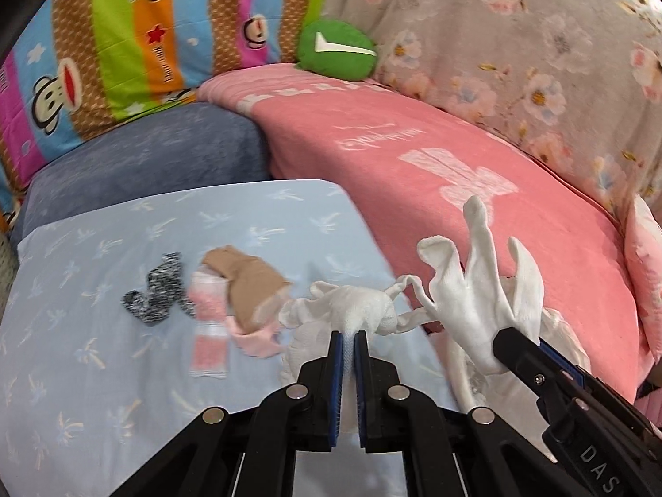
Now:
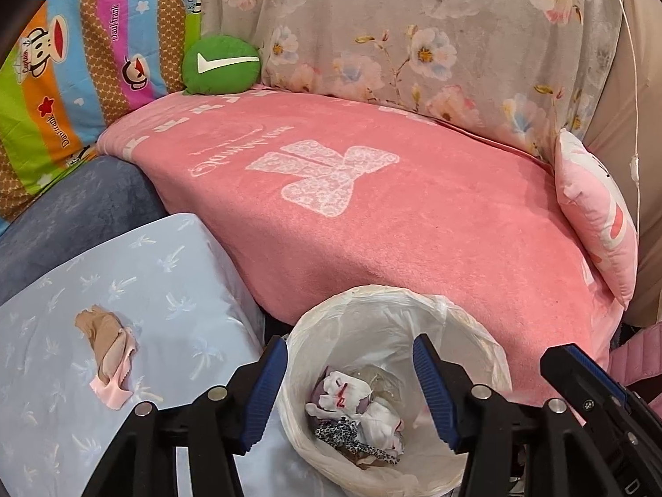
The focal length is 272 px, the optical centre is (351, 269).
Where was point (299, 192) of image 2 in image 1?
[454, 196]
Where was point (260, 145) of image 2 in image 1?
[401, 139]
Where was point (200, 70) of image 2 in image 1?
[318, 48]
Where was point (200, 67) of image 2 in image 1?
[318, 45]
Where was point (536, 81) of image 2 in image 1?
[625, 147]
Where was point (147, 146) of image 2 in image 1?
[273, 105]
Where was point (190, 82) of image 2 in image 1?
[305, 58]
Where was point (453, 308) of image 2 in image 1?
[563, 322]
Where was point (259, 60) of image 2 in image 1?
[376, 56]
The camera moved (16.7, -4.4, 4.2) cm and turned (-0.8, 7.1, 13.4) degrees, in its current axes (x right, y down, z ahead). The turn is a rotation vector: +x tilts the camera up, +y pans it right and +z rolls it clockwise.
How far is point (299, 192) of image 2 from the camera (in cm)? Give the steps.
Same point in image 1: (454, 196)
Lens distortion: too large to triangulate
Estimated depth ≈ 39.9 cm
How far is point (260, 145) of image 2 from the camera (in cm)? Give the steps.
Same point in image 1: (401, 139)
Lens distortion: too large to triangulate
Estimated depth ≈ 51.5 cm
